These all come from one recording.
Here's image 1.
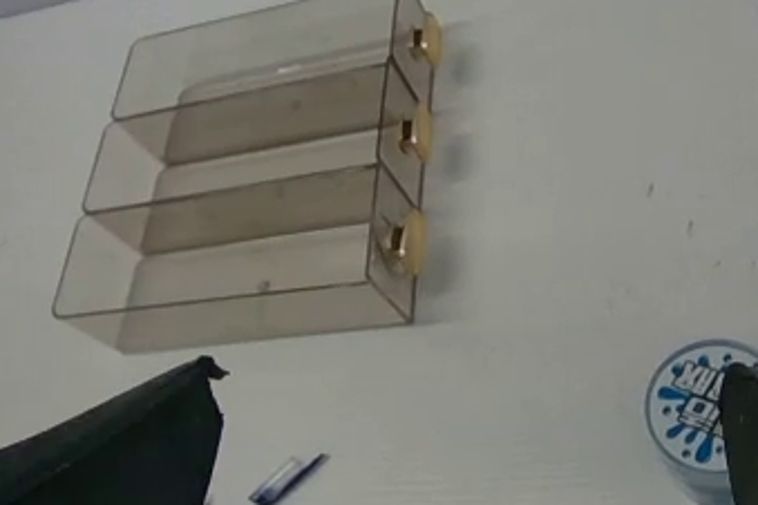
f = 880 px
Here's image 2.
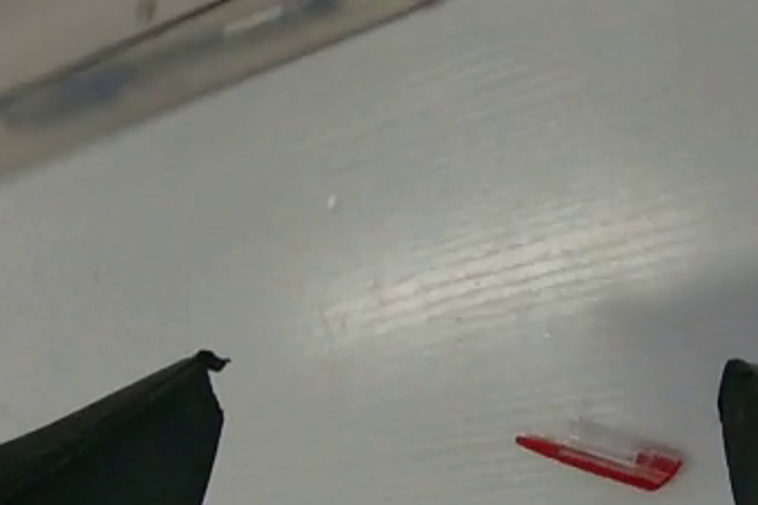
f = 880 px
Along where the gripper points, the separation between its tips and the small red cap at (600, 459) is two inches.
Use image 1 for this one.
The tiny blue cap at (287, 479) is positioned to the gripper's left.
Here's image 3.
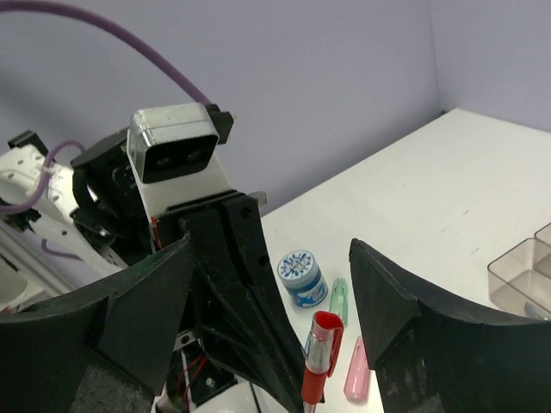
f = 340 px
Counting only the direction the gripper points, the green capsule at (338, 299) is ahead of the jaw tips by six inches.
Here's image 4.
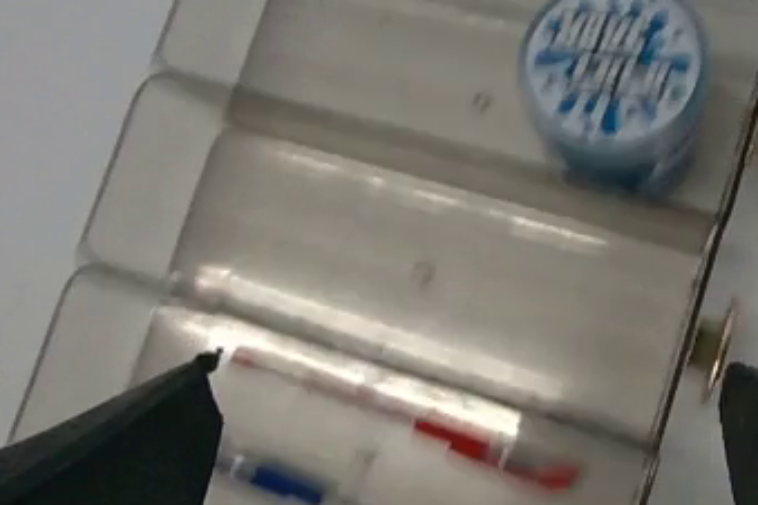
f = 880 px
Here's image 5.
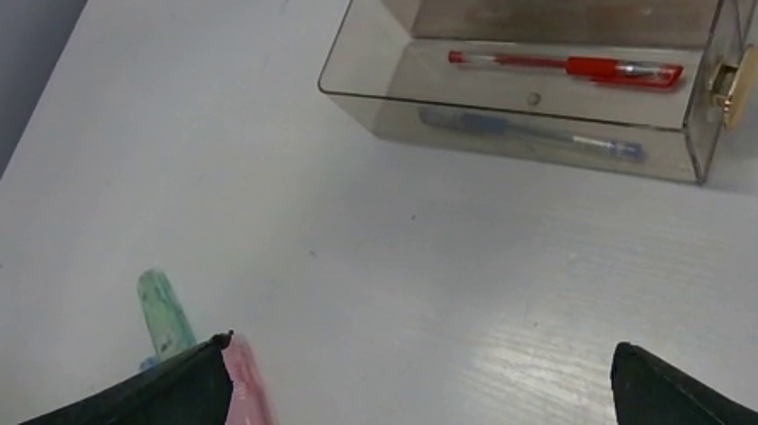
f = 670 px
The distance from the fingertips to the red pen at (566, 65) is twelve inches.
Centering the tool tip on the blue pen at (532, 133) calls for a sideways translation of two inches to the right.
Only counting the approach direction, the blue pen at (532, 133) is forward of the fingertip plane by eight inches.
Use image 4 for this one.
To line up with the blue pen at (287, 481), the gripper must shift left.
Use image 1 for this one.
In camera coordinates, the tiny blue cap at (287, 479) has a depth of twenty inches.
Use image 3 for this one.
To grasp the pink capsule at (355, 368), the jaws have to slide right.
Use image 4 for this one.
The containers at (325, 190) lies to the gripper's left.
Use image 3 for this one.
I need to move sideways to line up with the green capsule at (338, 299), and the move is four inches to the right.
